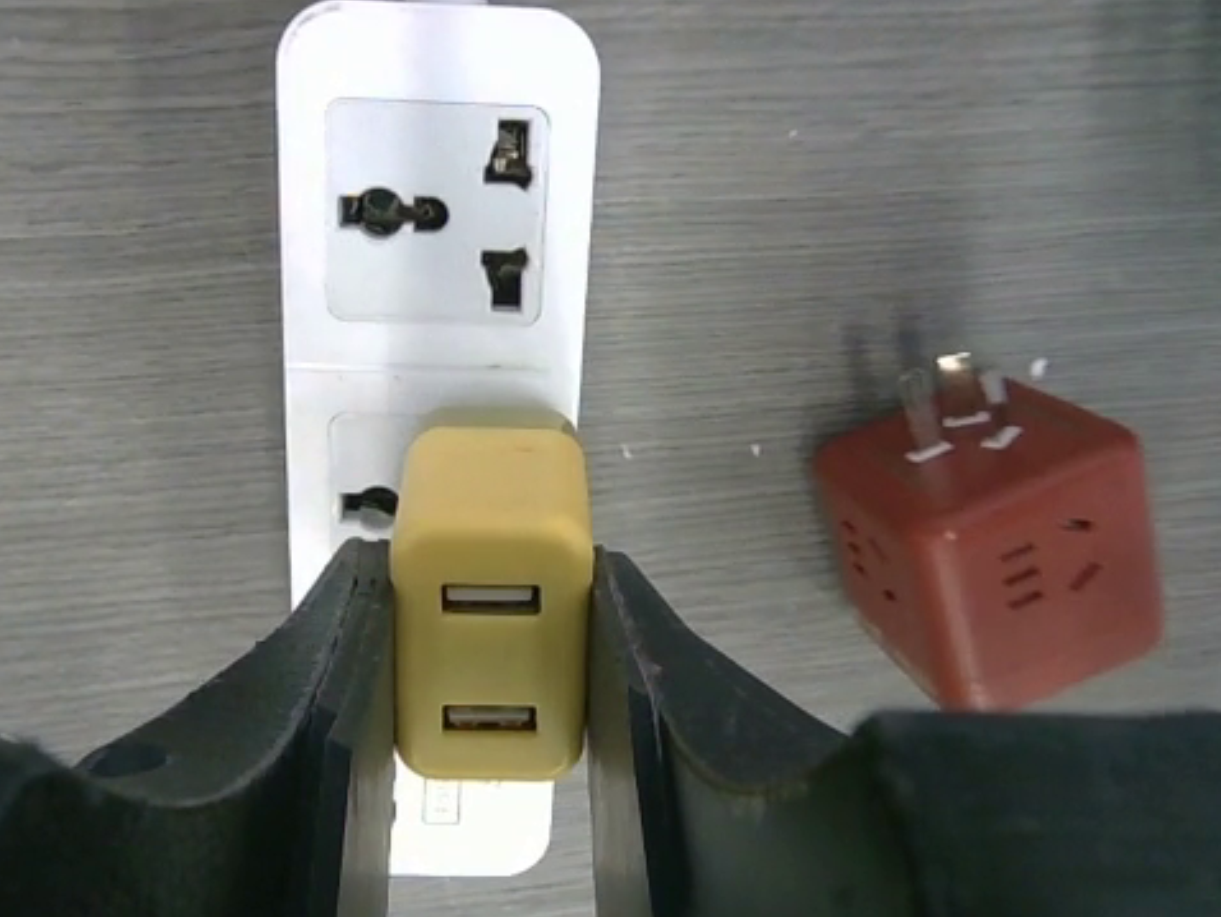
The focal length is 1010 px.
**need width of the red cube plug at column 984, row 553
Answer in a sentence.**
The red cube plug at column 984, row 553 measures 2.8 in across.

**checking depth order, the white power strip at column 440, row 208 or the red cube plug at column 984, row 553 nearer the camera? Answer in a sentence.**
Between the white power strip at column 440, row 208 and the red cube plug at column 984, row 553, the one closer to the camera is the white power strip.

**distance camera the yellow two-port USB plug at column 491, row 604
Answer in a sentence.**
The z-distance from the camera to the yellow two-port USB plug at column 491, row 604 is 5.0 in.

